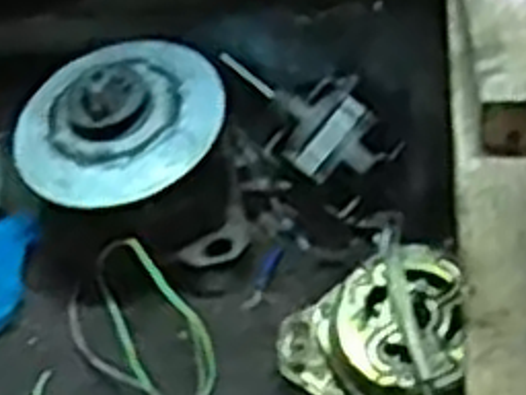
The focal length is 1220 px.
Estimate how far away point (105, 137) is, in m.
0.85
